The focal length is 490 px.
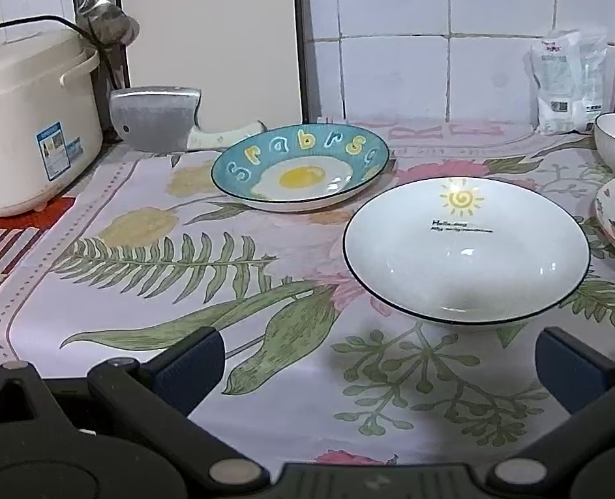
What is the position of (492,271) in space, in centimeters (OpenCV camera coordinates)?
(15.4, 2.0, 38.9)

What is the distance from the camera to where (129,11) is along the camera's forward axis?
620 millimetres

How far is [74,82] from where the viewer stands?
59.0 cm

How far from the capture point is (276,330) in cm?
37.2

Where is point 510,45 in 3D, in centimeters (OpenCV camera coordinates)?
(27.6, -28.4, 59.2)

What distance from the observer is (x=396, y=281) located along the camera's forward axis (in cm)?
39.2

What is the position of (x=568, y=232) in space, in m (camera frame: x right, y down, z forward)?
(0.222, -0.013, 0.375)

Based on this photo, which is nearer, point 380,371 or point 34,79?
point 380,371

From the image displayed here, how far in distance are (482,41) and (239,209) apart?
0.40 m

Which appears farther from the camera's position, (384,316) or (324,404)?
(384,316)

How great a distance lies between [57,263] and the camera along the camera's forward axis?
0.48m

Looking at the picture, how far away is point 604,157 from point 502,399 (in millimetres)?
350

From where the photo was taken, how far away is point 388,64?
644 mm

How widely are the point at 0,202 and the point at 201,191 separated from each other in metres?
0.28

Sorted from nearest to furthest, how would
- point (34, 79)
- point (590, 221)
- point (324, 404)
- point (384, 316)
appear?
point (324, 404) < point (384, 316) < point (590, 221) < point (34, 79)

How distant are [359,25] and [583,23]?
1.055ft

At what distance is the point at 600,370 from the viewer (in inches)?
3.74

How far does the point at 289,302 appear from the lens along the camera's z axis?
396 millimetres

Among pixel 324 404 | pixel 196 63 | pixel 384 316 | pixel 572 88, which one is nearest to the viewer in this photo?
pixel 324 404

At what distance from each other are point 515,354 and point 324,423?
144 millimetres

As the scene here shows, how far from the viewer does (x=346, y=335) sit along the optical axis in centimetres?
35.9

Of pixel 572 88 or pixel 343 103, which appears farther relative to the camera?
pixel 343 103

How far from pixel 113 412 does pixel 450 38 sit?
65.4 cm
